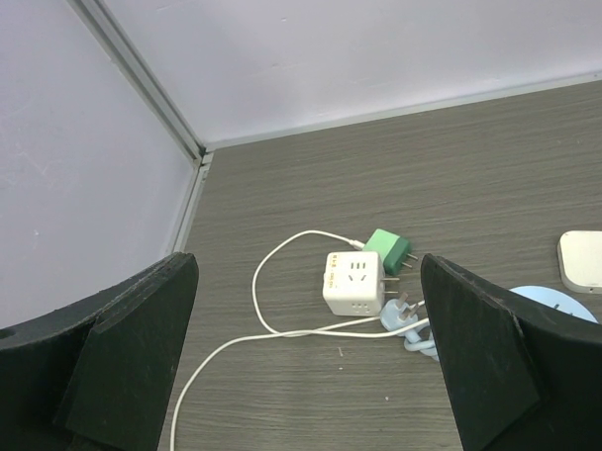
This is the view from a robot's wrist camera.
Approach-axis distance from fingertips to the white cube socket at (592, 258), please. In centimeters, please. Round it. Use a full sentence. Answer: The approach depth from the fingertips to the white cube socket at (592, 258) is about 13 centimeters.
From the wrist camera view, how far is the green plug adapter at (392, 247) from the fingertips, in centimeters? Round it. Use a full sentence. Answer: The green plug adapter at (392, 247) lies roughly 31 centimeters from the fingertips.
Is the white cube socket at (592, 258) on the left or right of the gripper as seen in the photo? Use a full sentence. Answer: With the gripper as reference, the white cube socket at (592, 258) sits to the right.
